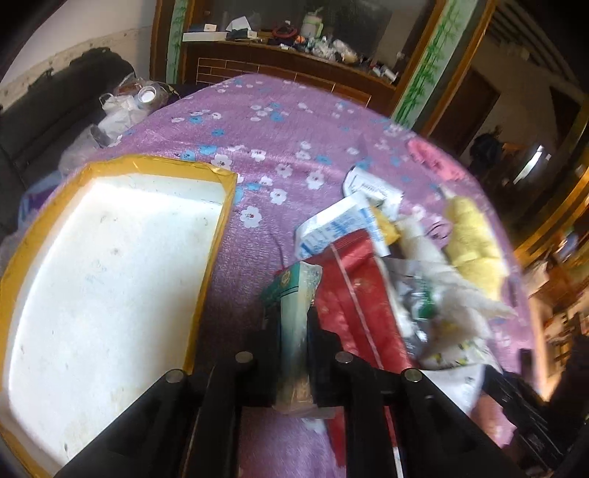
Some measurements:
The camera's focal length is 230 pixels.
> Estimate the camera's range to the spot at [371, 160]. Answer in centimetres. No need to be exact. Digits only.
37
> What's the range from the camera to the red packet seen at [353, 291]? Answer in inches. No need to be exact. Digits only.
6
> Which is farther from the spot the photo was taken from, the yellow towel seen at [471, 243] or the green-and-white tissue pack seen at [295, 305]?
yellow towel
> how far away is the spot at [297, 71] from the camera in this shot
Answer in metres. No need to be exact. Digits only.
0.86
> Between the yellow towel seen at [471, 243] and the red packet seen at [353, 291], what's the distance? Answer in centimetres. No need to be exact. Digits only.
12
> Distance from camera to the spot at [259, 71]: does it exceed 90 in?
No
